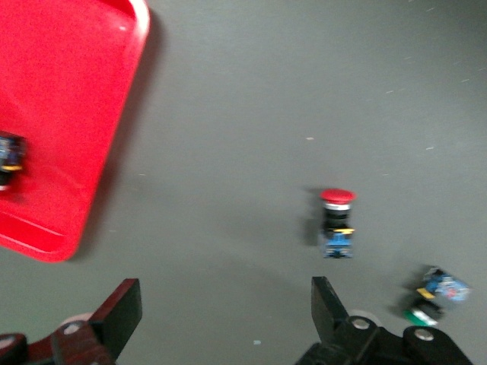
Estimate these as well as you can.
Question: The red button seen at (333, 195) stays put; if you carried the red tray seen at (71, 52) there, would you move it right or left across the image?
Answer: right

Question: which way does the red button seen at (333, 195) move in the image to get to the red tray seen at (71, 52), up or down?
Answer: up

